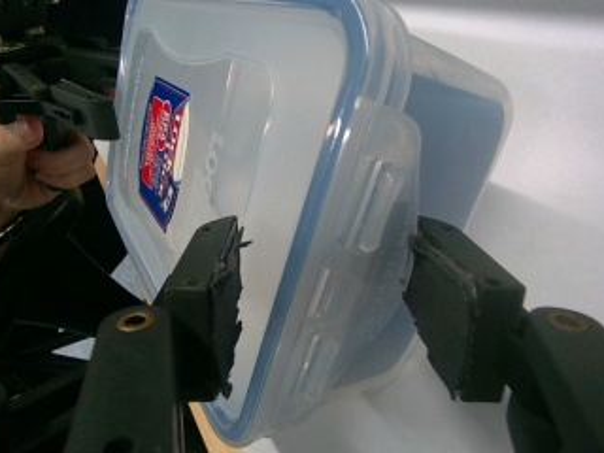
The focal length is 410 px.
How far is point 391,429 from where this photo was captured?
0.491 ft

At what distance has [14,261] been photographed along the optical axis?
0.39 meters

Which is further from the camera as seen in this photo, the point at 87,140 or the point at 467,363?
the point at 87,140

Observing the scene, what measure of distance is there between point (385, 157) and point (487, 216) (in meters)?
0.10

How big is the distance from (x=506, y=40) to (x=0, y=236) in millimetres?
381

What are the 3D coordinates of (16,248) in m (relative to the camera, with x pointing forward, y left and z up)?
(0.381, 0.274, -0.021)

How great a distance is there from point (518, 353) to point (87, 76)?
28.8 cm

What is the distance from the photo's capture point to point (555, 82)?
0.16m

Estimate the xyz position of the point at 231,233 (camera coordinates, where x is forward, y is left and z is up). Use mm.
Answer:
(88, 15, -1)

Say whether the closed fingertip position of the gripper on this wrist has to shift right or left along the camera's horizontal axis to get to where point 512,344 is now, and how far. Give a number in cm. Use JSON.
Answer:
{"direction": "right", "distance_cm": 3.0}

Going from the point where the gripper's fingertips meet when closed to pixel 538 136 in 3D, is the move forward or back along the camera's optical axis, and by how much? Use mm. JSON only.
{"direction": "forward", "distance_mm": 47}

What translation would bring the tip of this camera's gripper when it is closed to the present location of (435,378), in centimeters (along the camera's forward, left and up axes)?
(3.5, -4.2, -4.8)

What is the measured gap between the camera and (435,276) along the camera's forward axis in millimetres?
82

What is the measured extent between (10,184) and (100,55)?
11.7 centimetres

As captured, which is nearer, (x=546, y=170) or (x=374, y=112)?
(x=374, y=112)

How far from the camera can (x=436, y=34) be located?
0.21 metres

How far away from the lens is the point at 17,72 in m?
0.23

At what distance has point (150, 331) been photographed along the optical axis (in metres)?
0.06

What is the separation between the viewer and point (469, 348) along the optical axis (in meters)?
0.07

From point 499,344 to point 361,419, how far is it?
0.337ft

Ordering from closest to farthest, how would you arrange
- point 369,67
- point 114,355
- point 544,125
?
point 114,355 → point 369,67 → point 544,125

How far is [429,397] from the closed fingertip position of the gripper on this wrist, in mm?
75

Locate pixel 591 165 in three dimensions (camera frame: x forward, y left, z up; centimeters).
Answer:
(14.4, -10.0, 2.1)

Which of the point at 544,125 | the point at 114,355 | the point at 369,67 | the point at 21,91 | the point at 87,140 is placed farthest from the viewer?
the point at 87,140

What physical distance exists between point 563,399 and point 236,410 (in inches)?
2.89

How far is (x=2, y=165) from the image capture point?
26.7 centimetres

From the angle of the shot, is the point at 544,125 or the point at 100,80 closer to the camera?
the point at 544,125
